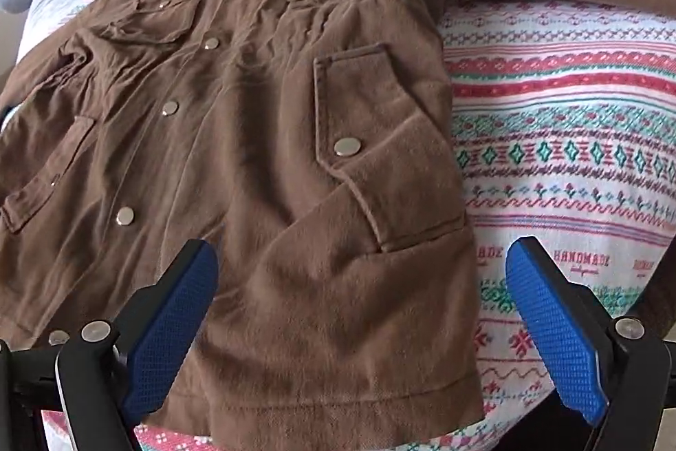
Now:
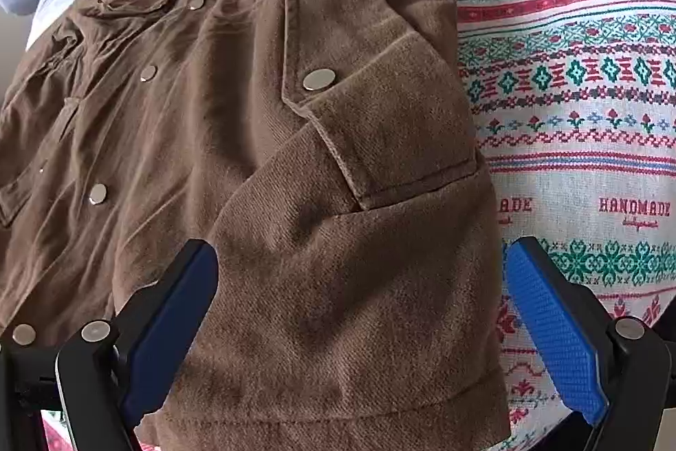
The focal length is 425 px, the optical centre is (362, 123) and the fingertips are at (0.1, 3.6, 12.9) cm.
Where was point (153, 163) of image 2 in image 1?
[188, 197]
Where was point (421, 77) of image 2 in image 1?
[429, 155]
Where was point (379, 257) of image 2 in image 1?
[395, 286]
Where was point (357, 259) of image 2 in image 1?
[380, 287]
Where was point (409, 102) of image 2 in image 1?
[420, 174]
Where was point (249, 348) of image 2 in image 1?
[297, 351]
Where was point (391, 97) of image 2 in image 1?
[407, 169]
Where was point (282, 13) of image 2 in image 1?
[312, 81]
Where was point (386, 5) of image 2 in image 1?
[397, 83]
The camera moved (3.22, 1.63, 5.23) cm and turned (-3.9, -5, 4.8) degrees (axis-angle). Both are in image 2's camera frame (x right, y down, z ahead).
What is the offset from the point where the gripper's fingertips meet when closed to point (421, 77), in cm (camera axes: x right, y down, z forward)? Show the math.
Match in image 1: (429, 155)
Lens distortion: small
With the camera's turn undone = (429, 155) rotated by (3.9, 5, -4.8) degrees = (469, 119)
Parallax in x = 469 - 421 = 48 px
Pixels from centre = 469 - 362 = 107 px
Depth = (focal length * move right - pixels from centre * move ahead) / parallax = (425 * 3.22 - 107 * 5.23) / 48 = (1368.5 - 559.61) / 48 = 808.89 / 48 = 16.9 cm
Right of the camera = (x - centre x) * depth / focal length = (421 - 362) * 16.9 / 425 = 2.3 cm
Down from the camera = (y - centre y) * depth / focal length = (77 - 123) * 16.9 / 425 = -1.8 cm
From the fingertips = (right, down, depth) - fingertips = (2.3, -1.8, 16.9) - (0.1, 3.6, 12.9) = (2.2, -5.4, 4.0) cm
Between the fingers? no
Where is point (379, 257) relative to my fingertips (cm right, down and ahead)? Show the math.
Match in image 1: (395, 286)
Lens distortion: small
With the camera's turn undone = (395, 286) rotated by (3.9, 5, -4.8) degrees = (444, 251)
Parallax in x = 444 - 379 = 65 px
Pixels from centre = 444 - 362 = 82 px
Depth = (focal length * move right - pixels from centre * move ahead) / parallax = (425 * 3.22 - 82 * 5.23) / 65 = (1368.5 - 428.86) / 65 = 939.64 / 65 = 14.5 cm
Right of the camera = (x - centre x) * depth / focal length = (379 - 362) * 14.5 / 425 = 0.6 cm
Down from the camera = (y - centre y) * depth / focal length = (257 - 123) * 14.5 / 425 = 4.6 cm
From the fingertips = (right, down, depth) - fingertips = (0.6, 4.6, 14.5) - (0.1, 3.6, 12.9) = (0.5, 1.0, 1.6) cm
Between the fingers? maybe
